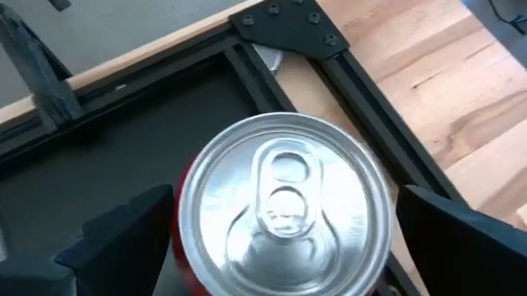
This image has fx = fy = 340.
How much space is there between your fingertips and the can (mm)? Don't use digits. Twenty-one millimetres.
